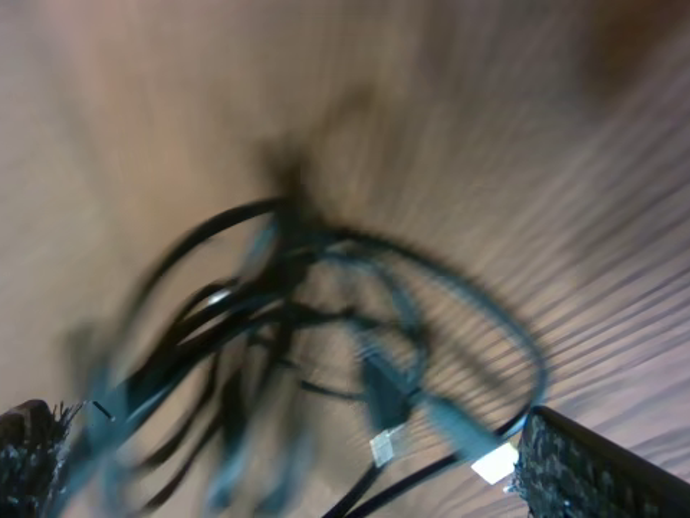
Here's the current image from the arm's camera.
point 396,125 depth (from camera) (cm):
12.8
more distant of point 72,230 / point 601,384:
point 72,230
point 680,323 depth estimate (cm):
12.6
